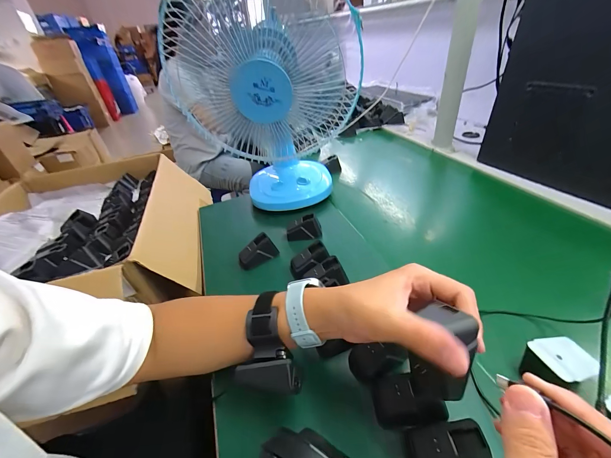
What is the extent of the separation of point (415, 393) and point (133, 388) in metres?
0.364

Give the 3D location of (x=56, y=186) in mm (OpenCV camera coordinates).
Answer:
(-694, -118, 750)

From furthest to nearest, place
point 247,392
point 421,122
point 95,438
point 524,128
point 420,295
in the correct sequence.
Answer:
point 421,122 → point 524,128 → point 95,438 → point 247,392 → point 420,295

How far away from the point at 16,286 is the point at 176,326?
14.6 cm

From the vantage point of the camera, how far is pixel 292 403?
0.315 m

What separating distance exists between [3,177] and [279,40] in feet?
7.849

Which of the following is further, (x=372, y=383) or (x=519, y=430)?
(x=372, y=383)

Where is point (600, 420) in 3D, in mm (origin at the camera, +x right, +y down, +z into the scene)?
(149, 97, 136)

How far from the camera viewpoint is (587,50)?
0.483m

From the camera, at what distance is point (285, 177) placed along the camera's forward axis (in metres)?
0.654

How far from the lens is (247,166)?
1.213m

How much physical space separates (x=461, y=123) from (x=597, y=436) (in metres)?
1.037

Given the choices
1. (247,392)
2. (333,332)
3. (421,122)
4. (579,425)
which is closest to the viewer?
(579,425)

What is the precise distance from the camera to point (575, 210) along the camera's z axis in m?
0.558

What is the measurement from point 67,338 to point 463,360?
0.305 metres

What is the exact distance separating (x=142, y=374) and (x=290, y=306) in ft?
0.626

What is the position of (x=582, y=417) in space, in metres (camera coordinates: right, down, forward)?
(0.143, 0.097, 0.139)

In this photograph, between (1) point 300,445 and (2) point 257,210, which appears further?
(2) point 257,210

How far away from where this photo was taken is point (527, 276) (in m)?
0.692

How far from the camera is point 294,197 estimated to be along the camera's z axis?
585 mm

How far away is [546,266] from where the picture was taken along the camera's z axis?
651 mm

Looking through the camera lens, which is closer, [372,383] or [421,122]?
[372,383]

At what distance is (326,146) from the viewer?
96.0cm
